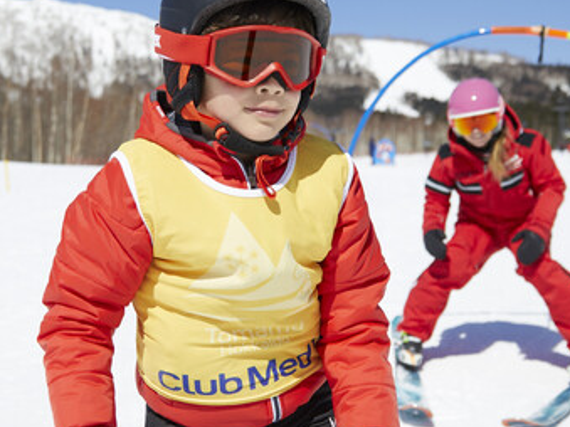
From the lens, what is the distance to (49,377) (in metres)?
1.63

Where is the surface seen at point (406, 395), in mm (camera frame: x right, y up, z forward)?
(696, -1051, 4351)

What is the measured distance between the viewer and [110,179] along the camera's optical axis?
1.74 metres

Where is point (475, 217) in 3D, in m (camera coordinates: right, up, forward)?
(1.26, -0.03, 5.03)

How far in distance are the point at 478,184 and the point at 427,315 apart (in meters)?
0.92

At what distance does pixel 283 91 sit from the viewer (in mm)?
1815

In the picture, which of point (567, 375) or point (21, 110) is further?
point (21, 110)

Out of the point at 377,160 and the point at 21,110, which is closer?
the point at 377,160

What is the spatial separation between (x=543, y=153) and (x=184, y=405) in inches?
142

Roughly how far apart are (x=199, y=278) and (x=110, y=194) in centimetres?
27

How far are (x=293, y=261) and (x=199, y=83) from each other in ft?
1.54

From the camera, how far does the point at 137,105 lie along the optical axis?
2768 inches

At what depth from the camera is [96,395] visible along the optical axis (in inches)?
63.5

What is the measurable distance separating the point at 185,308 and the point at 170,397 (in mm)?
221

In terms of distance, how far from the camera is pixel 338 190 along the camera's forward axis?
188cm

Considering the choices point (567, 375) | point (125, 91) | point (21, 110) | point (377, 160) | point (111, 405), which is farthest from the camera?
point (125, 91)

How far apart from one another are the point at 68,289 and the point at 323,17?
0.87 m

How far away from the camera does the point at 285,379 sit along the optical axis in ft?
6.07

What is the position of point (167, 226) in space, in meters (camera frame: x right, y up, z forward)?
(-0.26, -0.03, 1.72)

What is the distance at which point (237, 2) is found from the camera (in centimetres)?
179

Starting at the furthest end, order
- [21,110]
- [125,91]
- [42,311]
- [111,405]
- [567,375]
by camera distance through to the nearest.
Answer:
[125,91] → [21,110] → [42,311] → [567,375] → [111,405]

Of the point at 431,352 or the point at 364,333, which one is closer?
the point at 364,333

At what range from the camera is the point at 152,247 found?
175 cm
